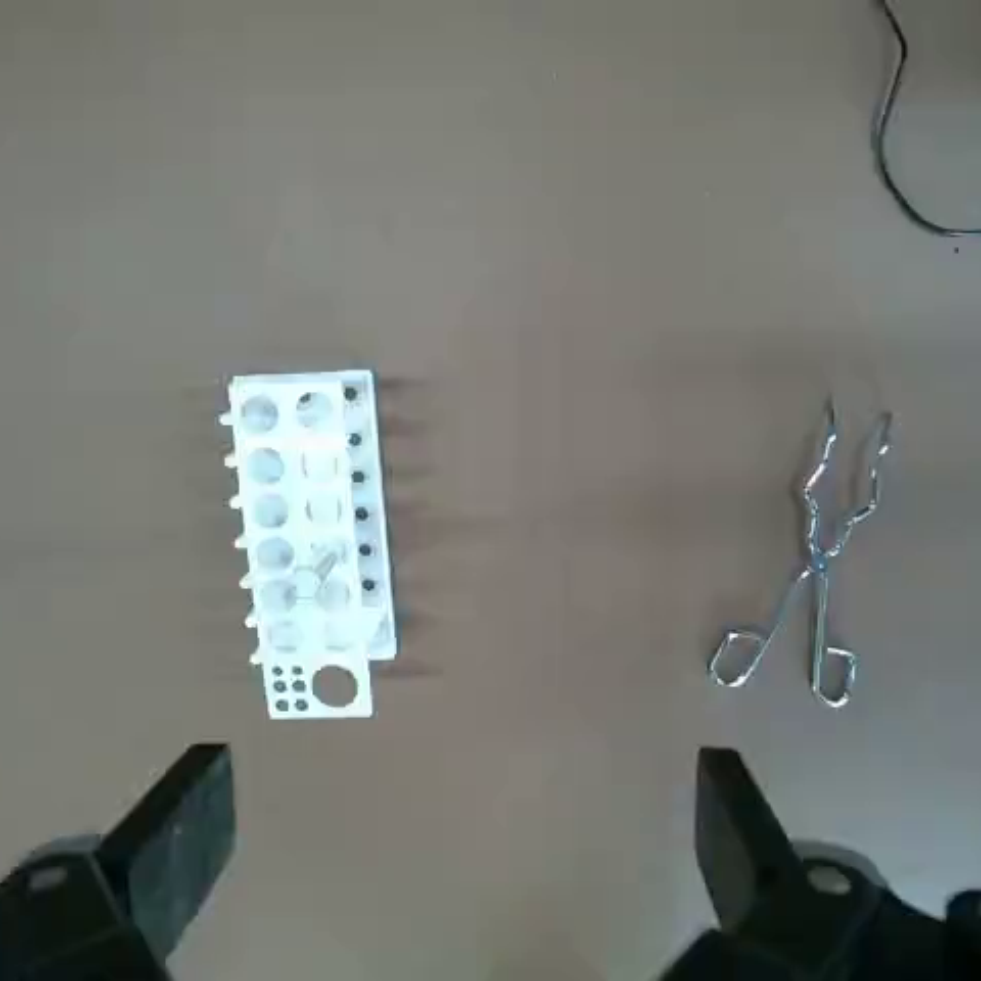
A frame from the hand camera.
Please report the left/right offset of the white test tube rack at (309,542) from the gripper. I'd say 125 millimetres to the left.
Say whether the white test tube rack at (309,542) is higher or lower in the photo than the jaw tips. The white test tube rack at (309,542) is higher in the photo.
